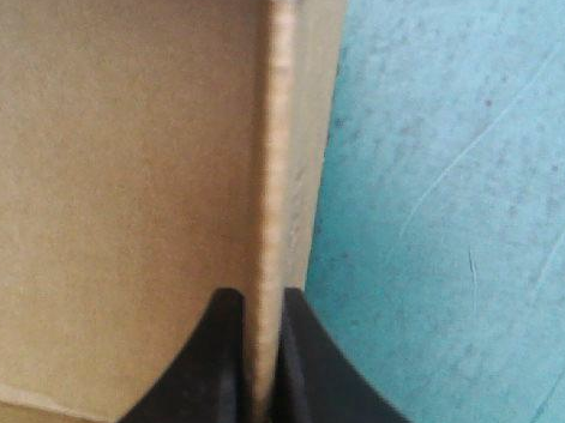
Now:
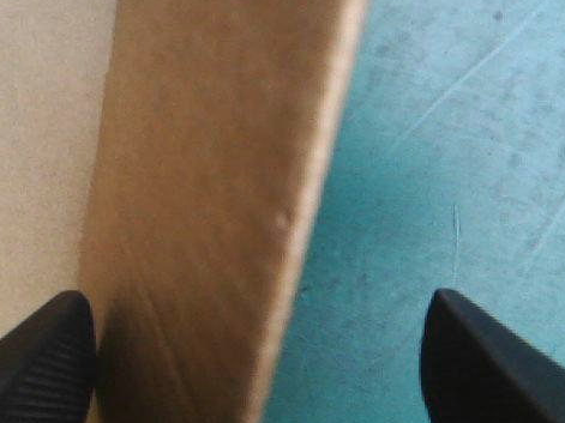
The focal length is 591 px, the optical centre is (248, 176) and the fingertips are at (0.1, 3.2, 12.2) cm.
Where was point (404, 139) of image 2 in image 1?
[426, 197]
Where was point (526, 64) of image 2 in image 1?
[513, 137]
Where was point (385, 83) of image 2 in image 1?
[408, 155]
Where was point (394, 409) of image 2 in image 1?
out of view
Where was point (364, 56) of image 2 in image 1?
[391, 136]
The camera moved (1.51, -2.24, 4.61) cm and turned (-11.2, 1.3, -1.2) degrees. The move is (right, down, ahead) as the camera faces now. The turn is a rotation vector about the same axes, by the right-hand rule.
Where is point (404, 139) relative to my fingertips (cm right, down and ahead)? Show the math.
Match in image 1: (426, 197)
Lens distortion: small
With the camera's turn undone = (426, 197) rotated by (11.2, -1.3, 1.2) degrees = (414, 85)
Parallax in y = 85 - 139 = -54 px
Pixels from centre = 85 - 176 = -91 px
Depth = (focal length · move down - pixels from centre · move ahead) / parallax = (591 · (-2.24) - (-91) · 4.61) / (-54) = (-1323.84 - (-419.51)) / (-54) = -904.33 / (-54) = 16.7 cm
Right of the camera = (x - centre x) · depth / focal length = (404 - 248) · 16.7 / 591 = 4.4 cm
Down from the camera = (y - centre y) · depth / focal length = (139 - 176) · 16.7 / 591 = -1.0 cm
Offset = (right, down, depth) - fingertips = (4.4, -1.0, 16.7) - (0.1, 3.2, 12.2) = (4.3, -4.2, 4.5) cm
Between the fingers? no
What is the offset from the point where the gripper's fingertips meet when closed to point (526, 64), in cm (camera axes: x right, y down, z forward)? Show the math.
Match in image 1: (513, 137)
Lens distortion: small
With the camera's turn undone = (513, 137) rotated by (11.2, -1.3, 1.2) degrees = (507, 25)
Parallax in y = 25 - 64 = -39 px
Pixels from centre = 25 - 176 = -151 px
Depth = (focal length · move down - pixels from centre · move ahead) / parallax = (591 · (-2.24) - (-151) · 4.61) / (-39) = (-1323.84 - (-696.11)) / (-39) = -627.73 / (-39) = 16.1 cm
Right of the camera = (x - centre x) · depth / focal length = (526 - 248) · 16.1 / 591 = 7.6 cm
Down from the camera = (y - centre y) · depth / focal length = (64 - 176) · 16.1 / 591 = -3.1 cm
Offset = (right, down, depth) - fingertips = (7.6, -3.1, 16.1) - (0.1, 3.2, 12.2) = (7.5, -6.3, 3.9) cm
Between the fingers? no
